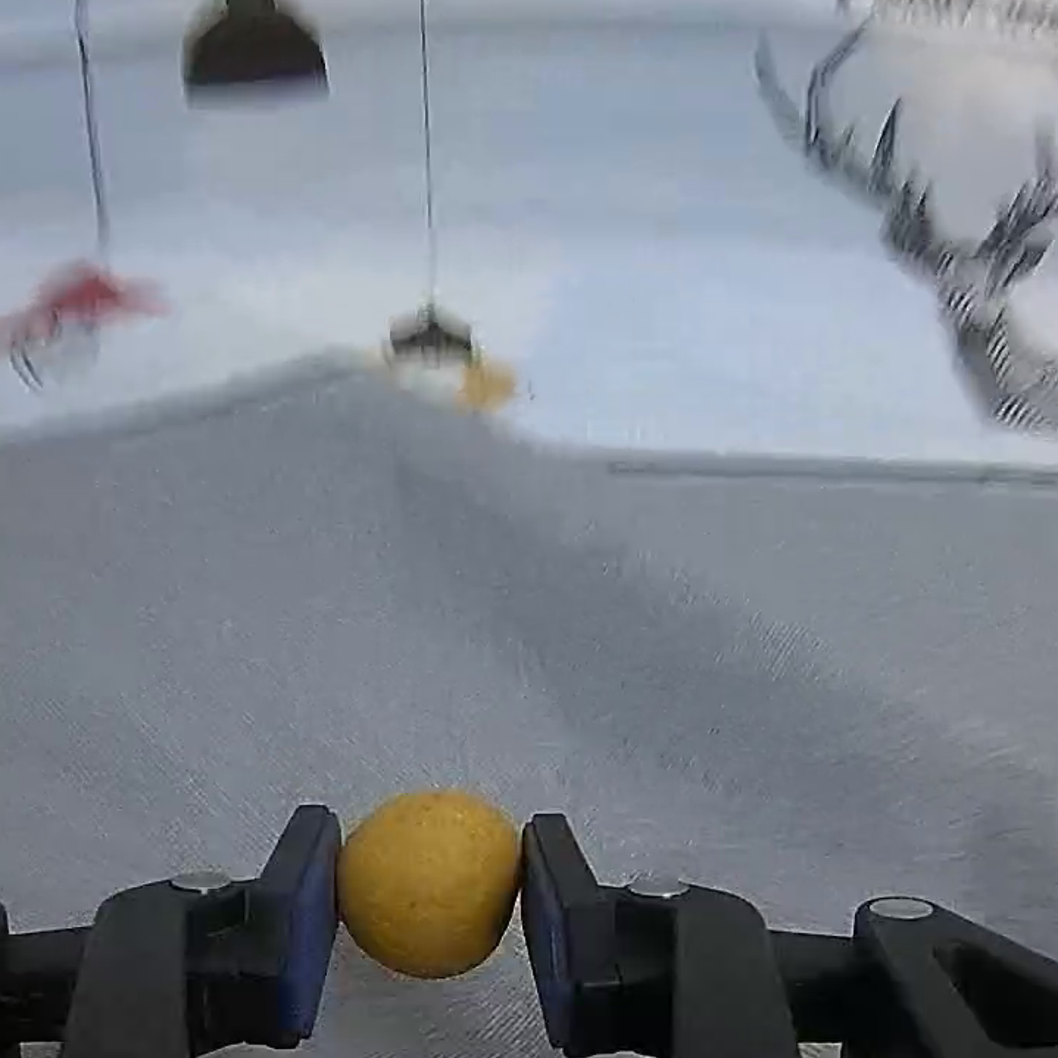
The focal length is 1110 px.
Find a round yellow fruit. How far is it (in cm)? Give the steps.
Location: (430, 864)
Endpoints: (428, 792), (428, 977)
Span in the image = 977 - 792 = 185 px
Actual span ≈ 2.2 cm
Distance = focal length · actual span / span in the image = 1110 · 2.2 / 185 = 13.2 cm
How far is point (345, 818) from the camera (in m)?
0.219
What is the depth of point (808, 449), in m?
0.343
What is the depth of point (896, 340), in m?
0.395
